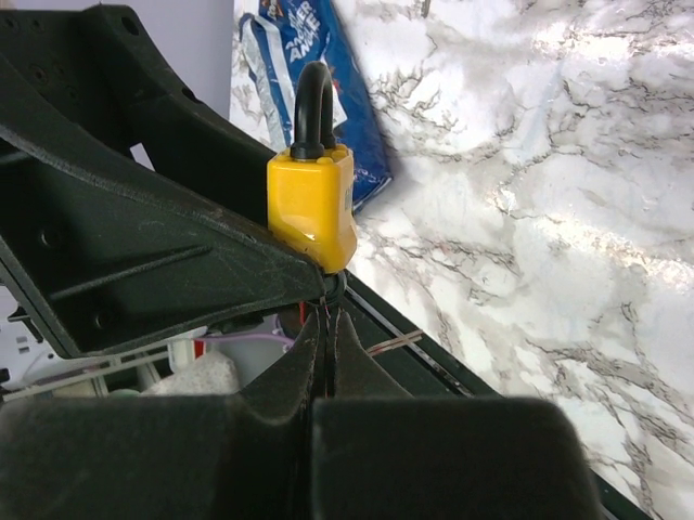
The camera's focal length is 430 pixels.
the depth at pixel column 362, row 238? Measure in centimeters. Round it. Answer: Its depth is about 48 centimeters.
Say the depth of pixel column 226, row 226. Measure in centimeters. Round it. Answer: About 12 centimeters from the camera.
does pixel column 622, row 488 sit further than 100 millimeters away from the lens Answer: Yep.
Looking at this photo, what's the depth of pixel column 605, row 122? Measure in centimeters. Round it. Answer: Its depth is about 27 centimeters.
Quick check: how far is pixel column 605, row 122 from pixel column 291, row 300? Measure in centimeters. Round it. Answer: Straight line: 24 centimeters.
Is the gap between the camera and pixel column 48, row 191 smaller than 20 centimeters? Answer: Yep.
